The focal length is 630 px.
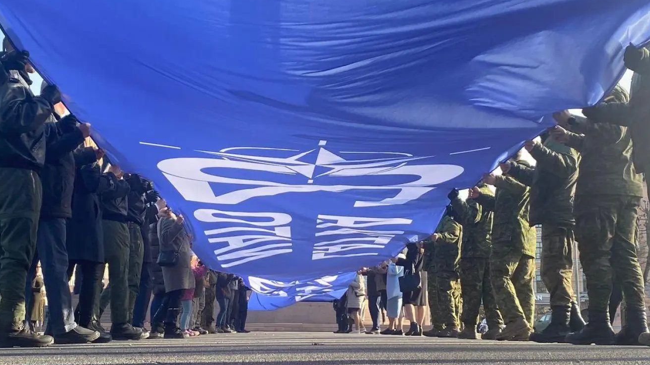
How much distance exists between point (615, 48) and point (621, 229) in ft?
4.34

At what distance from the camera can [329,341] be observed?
647cm

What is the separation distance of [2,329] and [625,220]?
4357 mm

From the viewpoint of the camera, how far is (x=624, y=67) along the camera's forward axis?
4.51m

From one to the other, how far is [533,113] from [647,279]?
1147 inches

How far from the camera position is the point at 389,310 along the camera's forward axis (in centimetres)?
1218

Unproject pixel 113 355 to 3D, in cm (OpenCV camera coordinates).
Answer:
(-108, 89, 319)

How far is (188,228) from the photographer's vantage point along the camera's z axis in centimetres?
833

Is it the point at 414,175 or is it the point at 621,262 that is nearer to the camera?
the point at 621,262

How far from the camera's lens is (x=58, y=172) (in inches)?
181

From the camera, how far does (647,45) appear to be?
4382 mm

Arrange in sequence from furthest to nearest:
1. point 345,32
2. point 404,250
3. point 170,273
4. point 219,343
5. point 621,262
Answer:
point 404,250 > point 170,273 > point 219,343 > point 621,262 > point 345,32

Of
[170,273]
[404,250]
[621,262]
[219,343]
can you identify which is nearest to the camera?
[621,262]

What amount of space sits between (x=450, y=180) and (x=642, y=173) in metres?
2.67

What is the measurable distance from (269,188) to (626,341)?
3.45 meters

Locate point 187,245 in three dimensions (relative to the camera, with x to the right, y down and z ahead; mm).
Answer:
(-1545, 706, 7049)

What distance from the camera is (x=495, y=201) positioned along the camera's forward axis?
669 centimetres

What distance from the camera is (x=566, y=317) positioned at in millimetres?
5418

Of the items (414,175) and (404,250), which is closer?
(414,175)

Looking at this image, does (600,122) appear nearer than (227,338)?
Yes

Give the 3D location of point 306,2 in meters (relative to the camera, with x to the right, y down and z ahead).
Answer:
(-0.11, -1.04, 3.67)

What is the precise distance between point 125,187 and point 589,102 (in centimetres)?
408

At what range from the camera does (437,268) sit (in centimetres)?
892
